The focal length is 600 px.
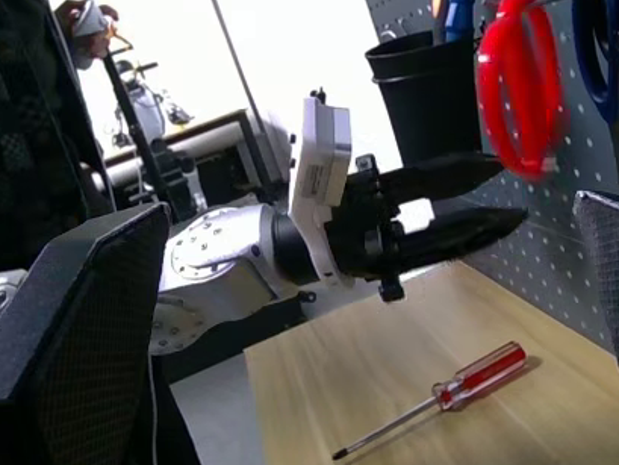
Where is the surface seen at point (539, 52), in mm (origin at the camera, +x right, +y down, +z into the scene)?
(132, -103, 332)

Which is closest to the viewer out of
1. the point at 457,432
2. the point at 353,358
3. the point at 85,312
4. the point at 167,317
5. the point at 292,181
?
the point at 85,312

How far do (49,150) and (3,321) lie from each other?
33.36 inches

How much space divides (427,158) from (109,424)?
1.306 ft

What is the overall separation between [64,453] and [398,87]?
0.40 m

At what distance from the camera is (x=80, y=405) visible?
0.224ft

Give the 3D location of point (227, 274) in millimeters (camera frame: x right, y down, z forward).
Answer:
(-50, 26, 374)

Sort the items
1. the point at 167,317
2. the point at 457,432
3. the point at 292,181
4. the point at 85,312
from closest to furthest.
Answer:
the point at 85,312 < the point at 292,181 < the point at 167,317 < the point at 457,432

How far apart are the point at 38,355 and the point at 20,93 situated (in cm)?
86.8

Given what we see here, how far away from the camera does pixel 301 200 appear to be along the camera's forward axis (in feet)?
1.08

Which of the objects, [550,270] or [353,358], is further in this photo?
[353,358]

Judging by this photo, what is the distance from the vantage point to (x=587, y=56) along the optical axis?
11.76 inches

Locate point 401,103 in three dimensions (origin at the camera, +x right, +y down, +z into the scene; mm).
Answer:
(68, -95, 435)

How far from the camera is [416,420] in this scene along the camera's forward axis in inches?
20.49

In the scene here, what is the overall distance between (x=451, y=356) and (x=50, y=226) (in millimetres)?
567

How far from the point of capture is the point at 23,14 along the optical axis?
33.15 inches

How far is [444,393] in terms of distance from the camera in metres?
0.50

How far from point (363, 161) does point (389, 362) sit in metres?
0.32

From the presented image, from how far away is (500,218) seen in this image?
35.9cm

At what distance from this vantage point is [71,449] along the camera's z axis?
0.218 feet

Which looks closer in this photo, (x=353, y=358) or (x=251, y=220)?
(x=251, y=220)

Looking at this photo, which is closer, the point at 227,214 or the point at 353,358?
the point at 227,214

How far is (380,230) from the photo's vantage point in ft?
1.15
